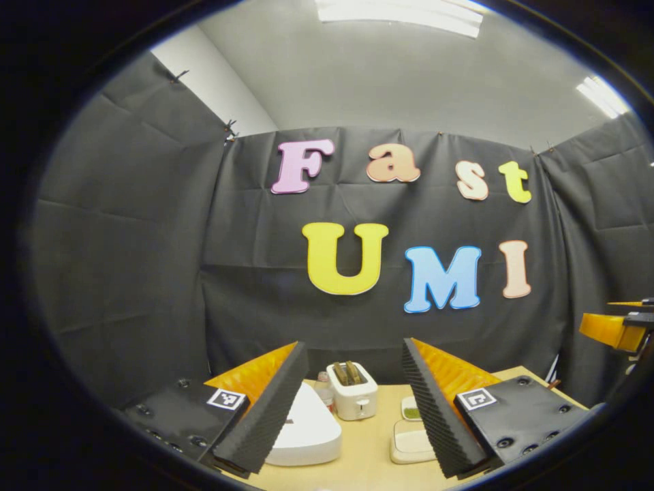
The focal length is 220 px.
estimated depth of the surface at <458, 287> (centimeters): 80.9
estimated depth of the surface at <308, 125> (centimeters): 283.0
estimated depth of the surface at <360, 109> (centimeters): 225.9
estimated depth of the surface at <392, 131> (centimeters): 104.8
